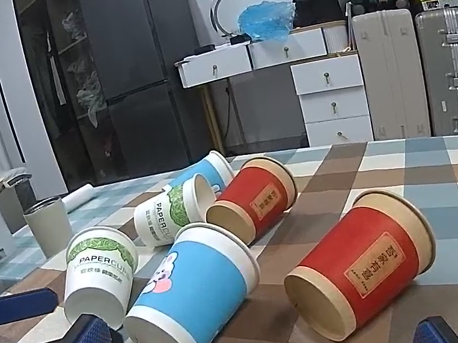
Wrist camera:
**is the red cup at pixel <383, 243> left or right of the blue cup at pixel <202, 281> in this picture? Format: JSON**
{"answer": "right"}

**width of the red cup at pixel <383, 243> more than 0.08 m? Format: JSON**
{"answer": false}

